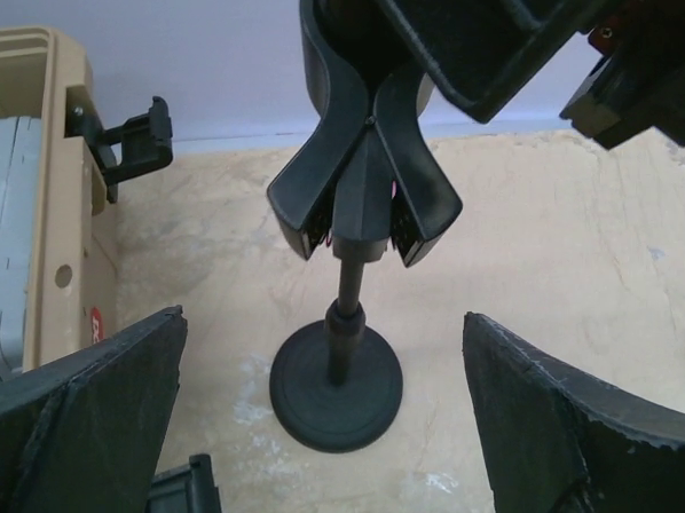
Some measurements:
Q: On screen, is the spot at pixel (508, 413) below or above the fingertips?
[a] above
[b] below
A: b
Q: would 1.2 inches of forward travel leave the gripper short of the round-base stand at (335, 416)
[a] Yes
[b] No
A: a
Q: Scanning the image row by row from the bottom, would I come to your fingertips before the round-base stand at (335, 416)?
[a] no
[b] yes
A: a
